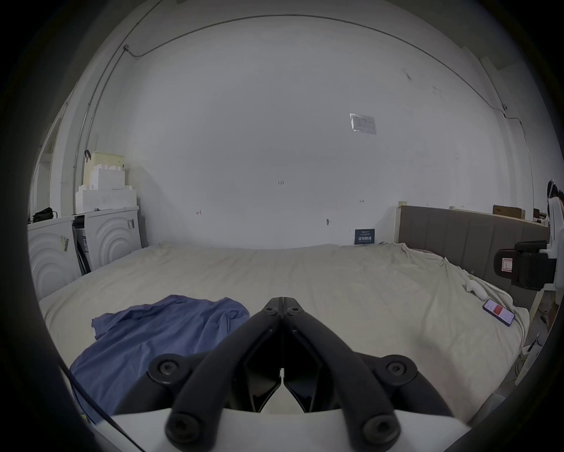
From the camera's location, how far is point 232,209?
46.29 inches

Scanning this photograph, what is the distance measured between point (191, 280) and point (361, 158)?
1.32 meters

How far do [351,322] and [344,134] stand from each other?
1.21 meters

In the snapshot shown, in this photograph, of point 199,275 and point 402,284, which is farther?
point 199,275

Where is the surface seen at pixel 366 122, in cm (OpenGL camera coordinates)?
(67.0, 83.2, -105.4)

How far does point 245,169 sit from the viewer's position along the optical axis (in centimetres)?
113.2

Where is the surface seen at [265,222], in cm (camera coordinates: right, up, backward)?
(-11.9, 3.4, -118.5)

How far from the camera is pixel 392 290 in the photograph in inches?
19.88

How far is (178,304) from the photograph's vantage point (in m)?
0.43

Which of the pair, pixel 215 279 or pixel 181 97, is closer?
pixel 215 279

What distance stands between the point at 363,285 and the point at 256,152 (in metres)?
1.06

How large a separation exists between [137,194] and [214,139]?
0.93 m

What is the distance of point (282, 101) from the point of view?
3.419ft

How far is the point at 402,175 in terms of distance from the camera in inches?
43.75

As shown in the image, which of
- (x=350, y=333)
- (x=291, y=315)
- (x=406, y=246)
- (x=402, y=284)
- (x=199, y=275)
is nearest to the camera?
(x=291, y=315)

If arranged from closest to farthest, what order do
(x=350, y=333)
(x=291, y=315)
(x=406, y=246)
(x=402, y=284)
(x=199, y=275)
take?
(x=291, y=315)
(x=350, y=333)
(x=402, y=284)
(x=199, y=275)
(x=406, y=246)

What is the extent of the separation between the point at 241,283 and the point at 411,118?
1864 mm

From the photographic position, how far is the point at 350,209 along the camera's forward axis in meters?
1.17

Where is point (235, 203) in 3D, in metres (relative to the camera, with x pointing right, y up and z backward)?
(-0.342, 0.168, -1.169)

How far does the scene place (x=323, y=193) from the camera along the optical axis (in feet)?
3.78

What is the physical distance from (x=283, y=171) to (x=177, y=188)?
33.64 inches

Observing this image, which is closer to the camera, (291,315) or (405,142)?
(291,315)

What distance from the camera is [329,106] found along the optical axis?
104.1 cm
